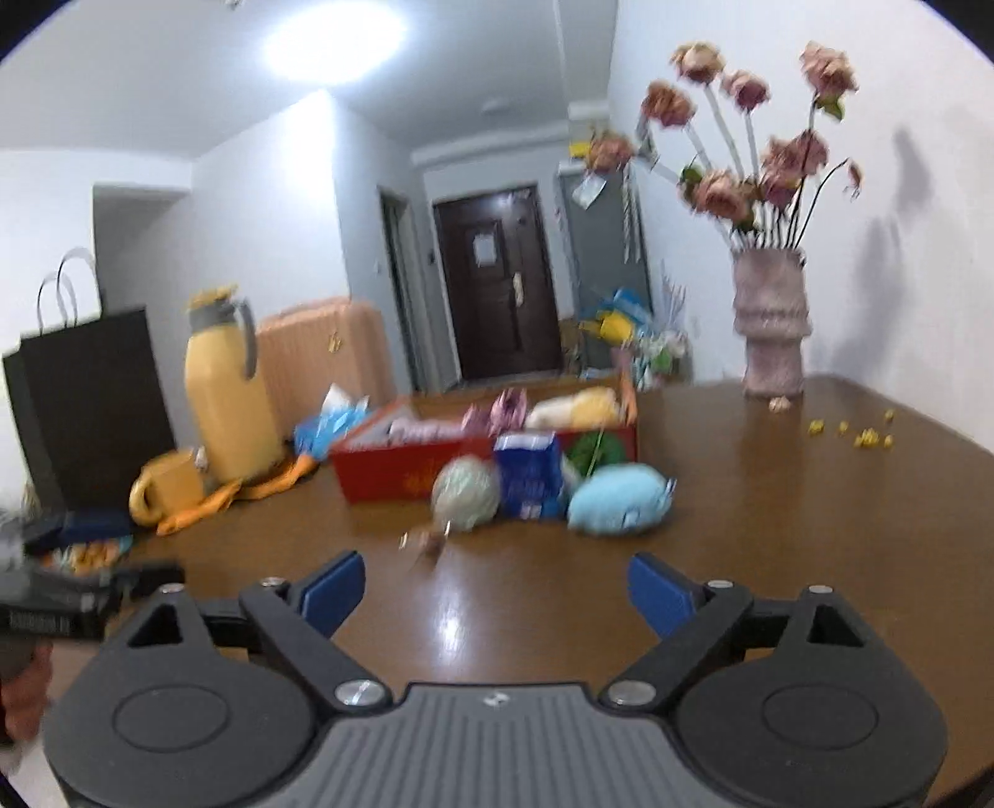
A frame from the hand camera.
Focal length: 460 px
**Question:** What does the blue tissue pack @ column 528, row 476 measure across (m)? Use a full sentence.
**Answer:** The span of the blue tissue pack @ column 528, row 476 from edge to edge is 0.056 metres.

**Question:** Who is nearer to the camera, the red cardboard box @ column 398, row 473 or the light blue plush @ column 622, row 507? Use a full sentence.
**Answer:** In the depth comparison of the red cardboard box @ column 398, row 473 and the light blue plush @ column 622, row 507, the closer one is the light blue plush.

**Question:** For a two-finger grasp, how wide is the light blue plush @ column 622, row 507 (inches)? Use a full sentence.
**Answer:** The light blue plush @ column 622, row 507 is approximately 3.4 inches in width.

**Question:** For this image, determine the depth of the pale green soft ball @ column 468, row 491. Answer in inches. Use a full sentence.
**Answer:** The range from the camera to the pale green soft ball @ column 468, row 491 is 16.1 inches.

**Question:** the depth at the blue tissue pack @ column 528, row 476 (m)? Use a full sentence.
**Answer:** From where the picture was taken, the blue tissue pack @ column 528, row 476 is about 0.396 metres away.

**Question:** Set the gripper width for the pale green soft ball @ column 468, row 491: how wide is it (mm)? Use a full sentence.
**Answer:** To grasp the pale green soft ball @ column 468, row 491, the gripper must open about 64 millimetres.

